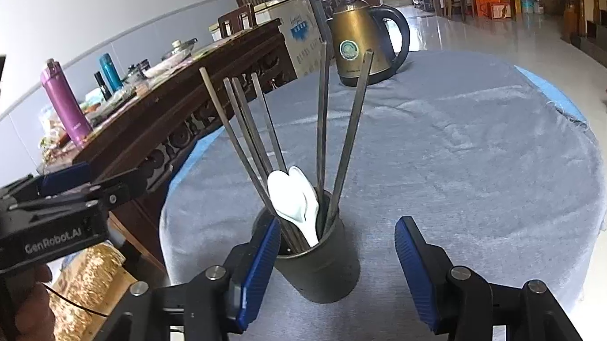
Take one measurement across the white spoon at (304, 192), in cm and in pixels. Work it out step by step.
Actual size ≈ 5.3 cm
Opposite edges: (295, 166), (315, 221)
Apparent size = √((315 − 295)² + (221 − 166)²) = 59 px
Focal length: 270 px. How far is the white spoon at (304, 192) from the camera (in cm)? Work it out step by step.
Depth = focal length × actual size / apparent size = 270 × 5.3 / 59 = 24.3 cm
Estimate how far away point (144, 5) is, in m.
1.319
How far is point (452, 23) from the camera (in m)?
3.344
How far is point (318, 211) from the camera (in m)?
0.242
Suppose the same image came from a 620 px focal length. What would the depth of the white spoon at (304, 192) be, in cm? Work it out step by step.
Depth = focal length × actual size / apparent size = 620 × 5.3 / 59 = 55.7 cm
